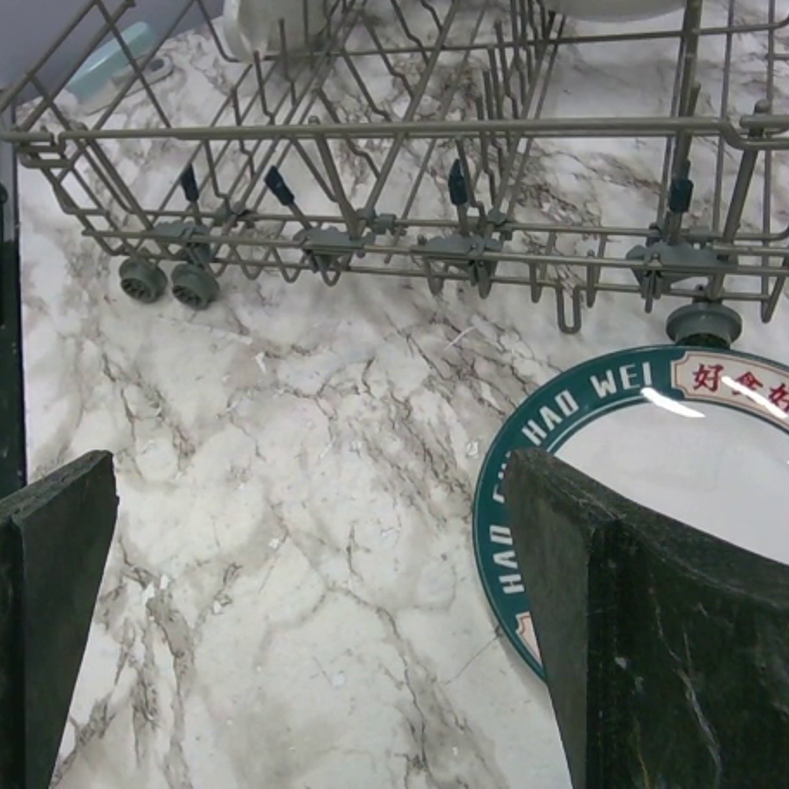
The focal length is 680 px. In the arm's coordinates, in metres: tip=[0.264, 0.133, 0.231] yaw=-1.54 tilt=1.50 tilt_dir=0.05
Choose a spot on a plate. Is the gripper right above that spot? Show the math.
Plate: pixel (725, 442)
Where the gripper would land: (434, 675)
Offset right in the picture ~ 0.161 m
Offset up in the picture ~ 0.100 m
Picture right, in the arm's axes = (cos(yaw), sin(yaw)) = (cos(-1.54), sin(-1.54)) = (0.031, -1.000)
Picture up, in the arm's axes = (-sin(yaw), cos(yaw)) = (1.000, 0.031)
Move = offset right * picture right + offset up * picture up = 0.161 * (0.031, -1.000) + 0.100 * (1.000, 0.031) = (0.105, -0.158) m
Target = tip + move = (0.264, 0.133) + (0.105, -0.158) = (0.369, -0.025) m
Distance to move = sqrt(0.105**2 + (-0.158)**2) = 0.190 m
Lined up (within 0.02 m)? 0.190 >= 0.02, so no
